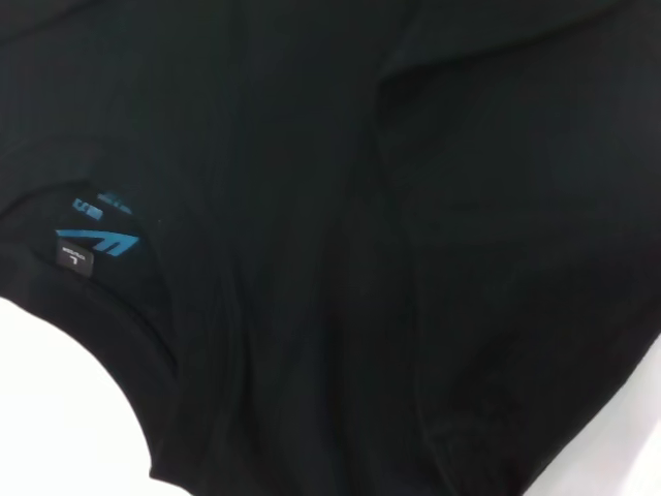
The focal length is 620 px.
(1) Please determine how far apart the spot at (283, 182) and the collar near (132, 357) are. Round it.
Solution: Straight line: 0.10 metres.
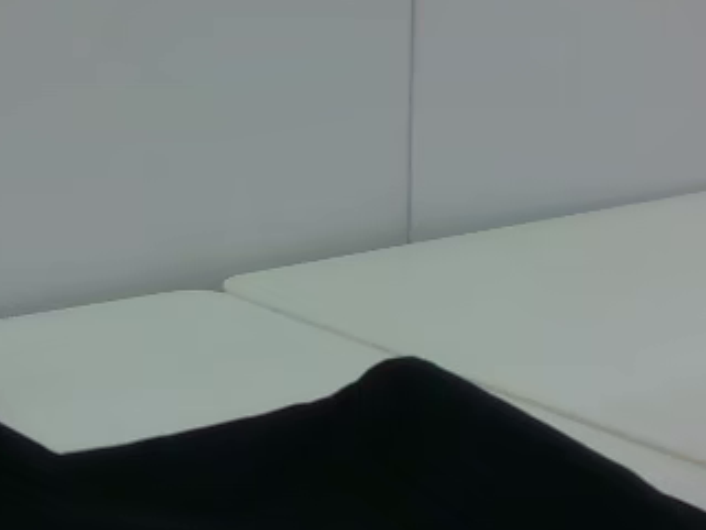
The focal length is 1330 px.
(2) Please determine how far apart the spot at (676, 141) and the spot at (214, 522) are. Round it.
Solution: Straight line: 0.77 metres.
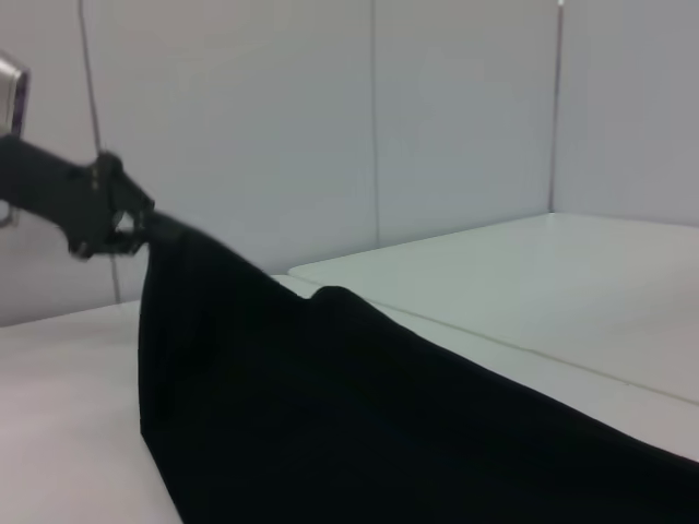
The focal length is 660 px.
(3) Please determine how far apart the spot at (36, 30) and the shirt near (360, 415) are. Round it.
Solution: Straight line: 0.54 metres.
